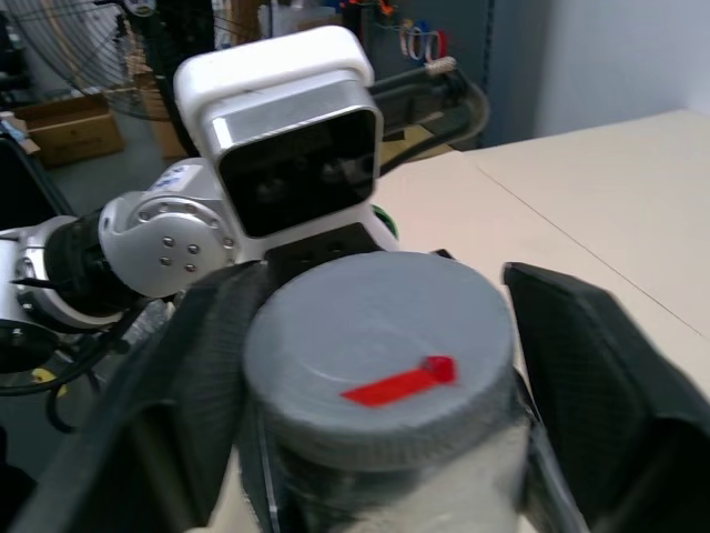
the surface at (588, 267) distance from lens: 0.396 m.
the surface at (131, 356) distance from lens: 0.062 m.
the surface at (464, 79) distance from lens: 0.126 m.
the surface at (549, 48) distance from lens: 0.908 m.
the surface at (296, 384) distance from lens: 0.067 m.
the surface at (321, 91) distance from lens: 0.106 m.
